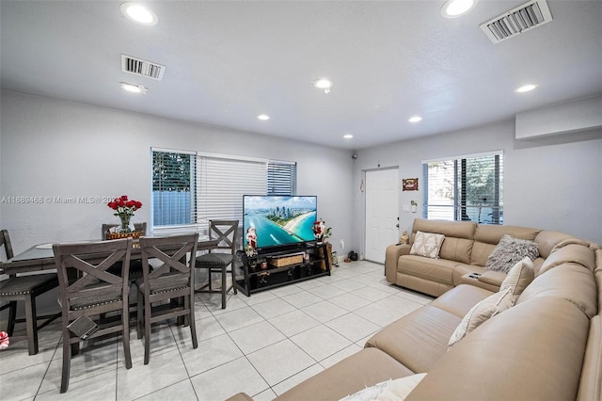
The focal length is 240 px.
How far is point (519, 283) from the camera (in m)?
1.657
